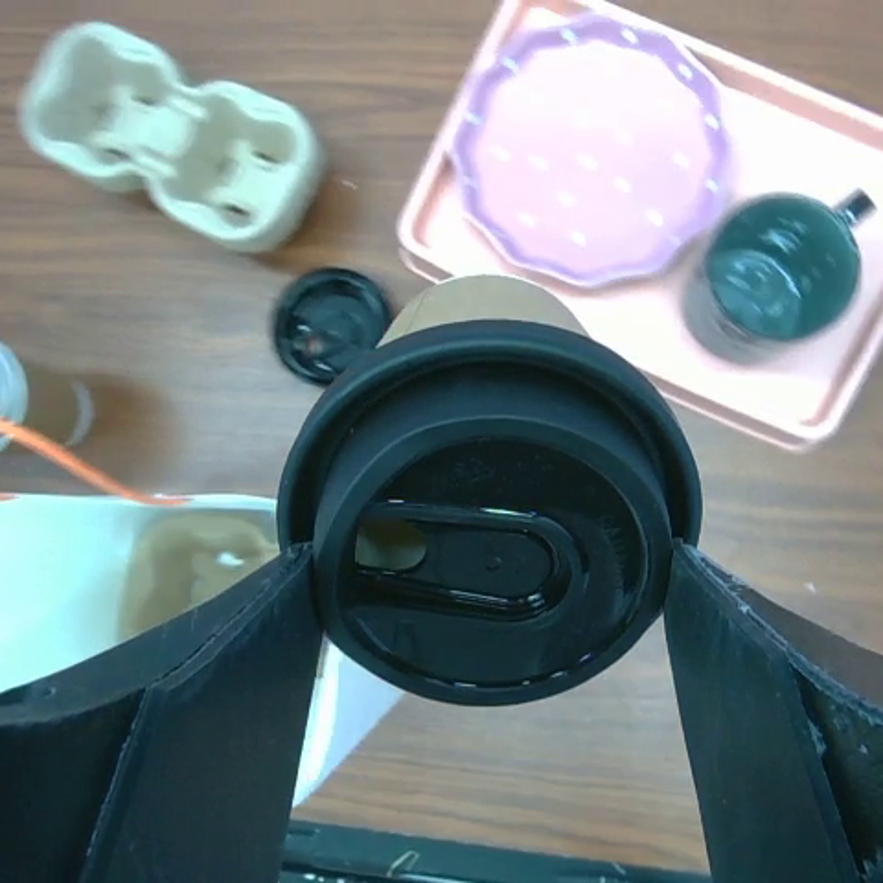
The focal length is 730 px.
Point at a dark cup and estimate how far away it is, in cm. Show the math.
Position in the image: (777, 275)
Edges: (694, 279), (859, 272)
Apparent span = sqrt((859 - 694)**2 + (279 - 272)**2) = 165 px
Real span ~ 9.7 cm
Distance = focal length * real span / apparent span = 730 * 9.7 / 165 = 42.9 cm
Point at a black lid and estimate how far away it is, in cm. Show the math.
Position in the image: (332, 311)
Edges: (280, 356), (373, 283)
Apparent span = sqrt((373 - 280)**2 + (356 - 283)**2) = 118 px
Real span ~ 8.7 cm
Distance = focal length * real span / apparent span = 730 * 8.7 / 118 = 53.8 cm
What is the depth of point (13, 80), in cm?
58.8
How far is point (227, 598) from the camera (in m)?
0.102
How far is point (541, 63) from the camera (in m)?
0.524
